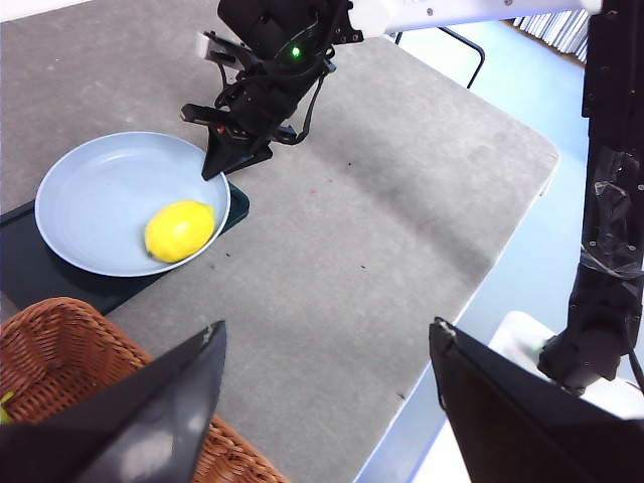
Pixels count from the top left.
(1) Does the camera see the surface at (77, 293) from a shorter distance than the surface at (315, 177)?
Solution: Yes.
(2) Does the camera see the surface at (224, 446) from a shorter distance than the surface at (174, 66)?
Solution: Yes.
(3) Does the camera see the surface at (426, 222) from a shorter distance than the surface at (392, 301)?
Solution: No.
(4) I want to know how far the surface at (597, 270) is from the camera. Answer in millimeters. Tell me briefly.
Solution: 455 mm.
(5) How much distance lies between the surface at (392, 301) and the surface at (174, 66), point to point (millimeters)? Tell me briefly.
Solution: Roughly 519 mm.
